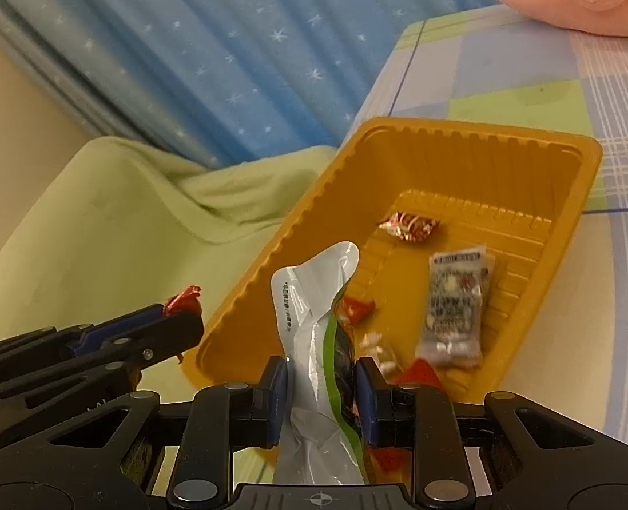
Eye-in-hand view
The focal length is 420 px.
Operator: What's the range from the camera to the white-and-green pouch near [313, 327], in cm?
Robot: 13.7
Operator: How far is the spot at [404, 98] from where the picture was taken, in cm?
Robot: 49.0
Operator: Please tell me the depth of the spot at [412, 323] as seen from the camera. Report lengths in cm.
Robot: 30.5
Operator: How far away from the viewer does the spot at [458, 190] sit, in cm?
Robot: 34.3
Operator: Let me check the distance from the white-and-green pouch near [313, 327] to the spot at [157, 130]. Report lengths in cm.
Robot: 118.0
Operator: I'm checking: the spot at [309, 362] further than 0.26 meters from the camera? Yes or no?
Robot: no
